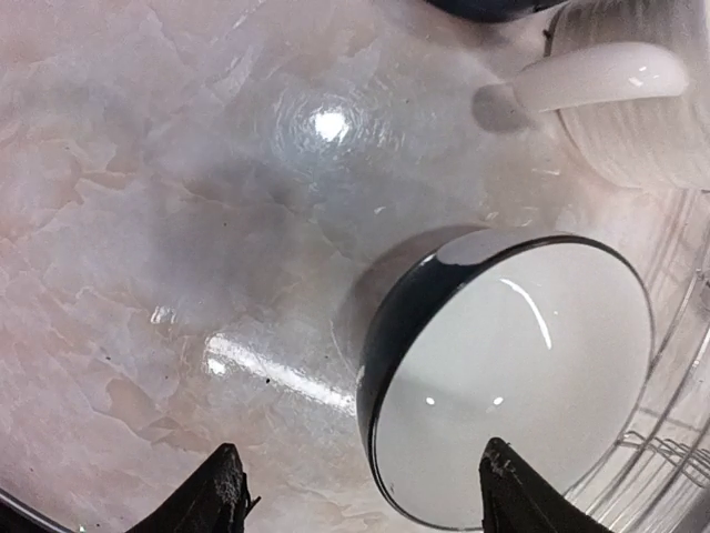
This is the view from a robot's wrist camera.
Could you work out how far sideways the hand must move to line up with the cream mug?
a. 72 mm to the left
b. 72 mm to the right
b
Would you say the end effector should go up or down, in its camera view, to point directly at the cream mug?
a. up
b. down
a
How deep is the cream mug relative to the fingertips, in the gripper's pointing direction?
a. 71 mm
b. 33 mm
b
